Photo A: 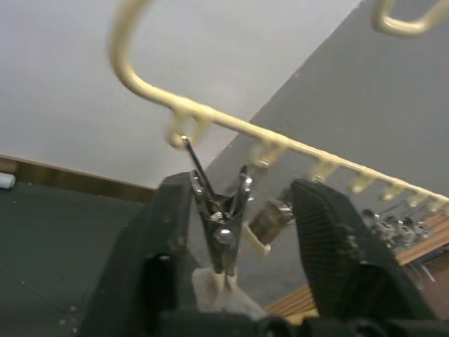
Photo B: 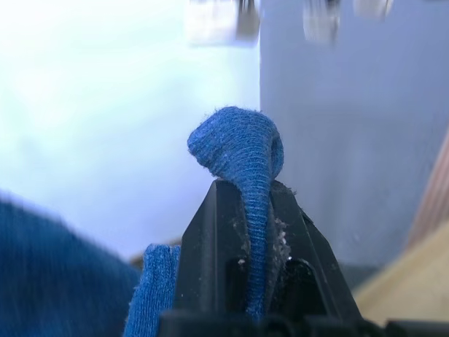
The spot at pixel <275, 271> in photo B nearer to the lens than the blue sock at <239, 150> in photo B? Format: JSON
{"value": true}
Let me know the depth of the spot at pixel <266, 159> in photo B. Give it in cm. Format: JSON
{"value_cm": 8.5}
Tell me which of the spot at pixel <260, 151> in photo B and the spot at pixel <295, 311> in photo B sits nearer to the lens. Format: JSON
{"value": "spot at pixel <295, 311> in photo B"}
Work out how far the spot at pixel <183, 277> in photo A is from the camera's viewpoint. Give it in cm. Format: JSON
{"value_cm": 6.5}
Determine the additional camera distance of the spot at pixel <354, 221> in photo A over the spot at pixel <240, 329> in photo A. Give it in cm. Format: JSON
{"value_cm": 2.7}
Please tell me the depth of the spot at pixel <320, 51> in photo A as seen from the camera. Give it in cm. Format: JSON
{"value_cm": 89.6}
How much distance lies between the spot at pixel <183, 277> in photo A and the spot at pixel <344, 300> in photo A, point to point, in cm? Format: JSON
{"value_cm": 3.8}
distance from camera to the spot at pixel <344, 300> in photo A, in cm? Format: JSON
{"value_cm": 6.8}
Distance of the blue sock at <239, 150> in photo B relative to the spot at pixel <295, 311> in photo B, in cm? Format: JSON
{"value_cm": 4.4}
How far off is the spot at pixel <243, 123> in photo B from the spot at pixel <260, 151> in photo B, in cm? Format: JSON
{"value_cm": 1.2}
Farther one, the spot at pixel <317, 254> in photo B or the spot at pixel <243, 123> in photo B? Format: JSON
{"value": "spot at pixel <243, 123> in photo B"}
